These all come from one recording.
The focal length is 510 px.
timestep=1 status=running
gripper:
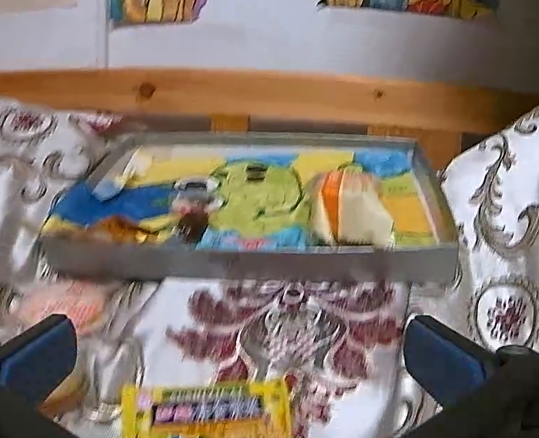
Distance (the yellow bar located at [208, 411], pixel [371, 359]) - 0.114 metres.
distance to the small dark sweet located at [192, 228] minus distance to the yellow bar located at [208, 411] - 0.156 metres.
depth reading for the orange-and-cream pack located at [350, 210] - 0.374 metres.
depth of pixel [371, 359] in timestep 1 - 0.336 metres.
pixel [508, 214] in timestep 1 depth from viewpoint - 0.413 metres.
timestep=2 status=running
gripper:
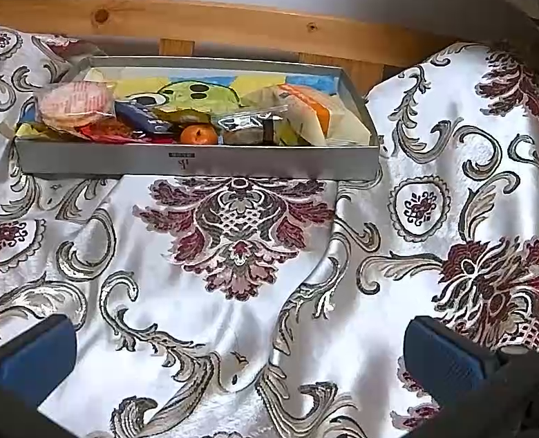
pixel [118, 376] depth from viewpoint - 0.289 metres.
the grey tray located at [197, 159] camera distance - 0.453 metres.
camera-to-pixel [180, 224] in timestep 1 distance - 0.467 metres.
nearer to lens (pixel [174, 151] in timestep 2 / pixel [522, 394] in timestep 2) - Pixel [522, 394] in timestep 2.
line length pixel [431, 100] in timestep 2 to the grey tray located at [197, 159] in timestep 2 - 0.262 metres.
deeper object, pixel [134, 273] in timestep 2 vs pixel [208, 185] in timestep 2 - Pixel [208, 185] in timestep 2.
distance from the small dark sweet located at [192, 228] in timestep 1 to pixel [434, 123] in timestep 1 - 0.313 metres.
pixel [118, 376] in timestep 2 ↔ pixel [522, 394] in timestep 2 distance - 0.261 metres.
